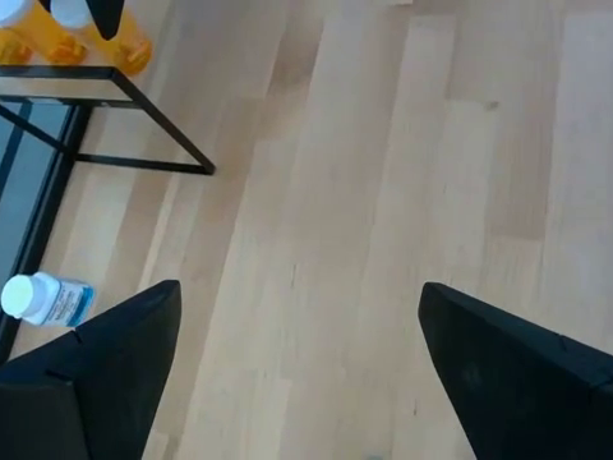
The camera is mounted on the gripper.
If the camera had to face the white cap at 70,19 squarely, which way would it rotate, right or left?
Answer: left
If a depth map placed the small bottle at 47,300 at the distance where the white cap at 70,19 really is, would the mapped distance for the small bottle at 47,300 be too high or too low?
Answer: too low
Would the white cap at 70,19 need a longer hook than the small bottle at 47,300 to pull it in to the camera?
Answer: no
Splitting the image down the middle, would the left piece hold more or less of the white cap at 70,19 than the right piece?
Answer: more
